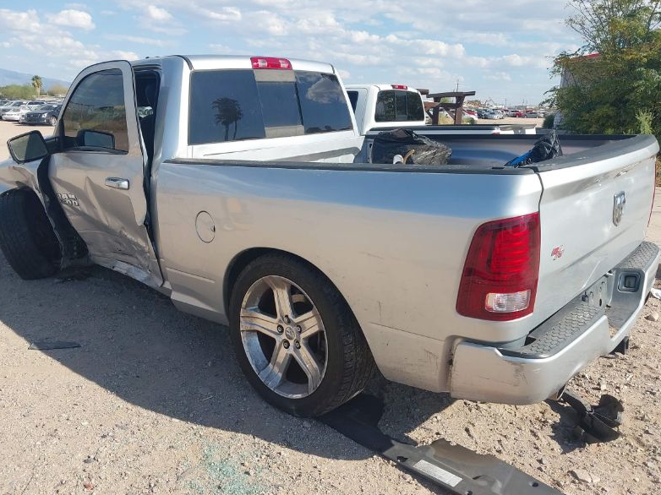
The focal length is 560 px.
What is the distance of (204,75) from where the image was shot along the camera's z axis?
12.4 feet

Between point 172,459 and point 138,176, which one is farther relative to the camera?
point 138,176

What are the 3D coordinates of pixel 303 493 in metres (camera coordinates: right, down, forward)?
(-0.13, 1.14, 2.61)

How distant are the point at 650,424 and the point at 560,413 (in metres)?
0.47

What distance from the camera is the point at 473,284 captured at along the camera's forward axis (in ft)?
7.58

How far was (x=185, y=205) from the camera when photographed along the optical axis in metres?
3.37

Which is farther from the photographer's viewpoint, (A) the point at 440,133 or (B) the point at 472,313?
(A) the point at 440,133

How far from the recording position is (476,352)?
238 cm

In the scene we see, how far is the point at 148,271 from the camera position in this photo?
4063 mm

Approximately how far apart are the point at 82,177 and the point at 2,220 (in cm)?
134

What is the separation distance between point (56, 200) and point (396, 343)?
351 cm

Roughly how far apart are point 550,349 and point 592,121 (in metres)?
13.8

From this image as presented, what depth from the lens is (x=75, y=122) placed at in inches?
175

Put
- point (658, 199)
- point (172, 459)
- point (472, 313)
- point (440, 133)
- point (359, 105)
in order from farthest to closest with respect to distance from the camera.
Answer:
1. point (658, 199)
2. point (359, 105)
3. point (440, 133)
4. point (172, 459)
5. point (472, 313)

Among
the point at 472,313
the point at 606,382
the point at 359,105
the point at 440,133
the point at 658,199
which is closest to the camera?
the point at 472,313

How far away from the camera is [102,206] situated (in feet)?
13.8

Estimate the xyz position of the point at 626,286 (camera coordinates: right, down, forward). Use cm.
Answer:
(172, 23, 329)

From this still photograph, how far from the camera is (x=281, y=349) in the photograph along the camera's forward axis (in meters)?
3.23

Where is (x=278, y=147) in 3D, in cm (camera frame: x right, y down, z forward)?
(-38, -74, 416)

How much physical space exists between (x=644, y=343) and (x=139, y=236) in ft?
12.3

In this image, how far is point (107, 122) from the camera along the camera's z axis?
4.06 meters

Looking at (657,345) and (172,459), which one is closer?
(172,459)

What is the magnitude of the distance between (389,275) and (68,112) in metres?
3.34
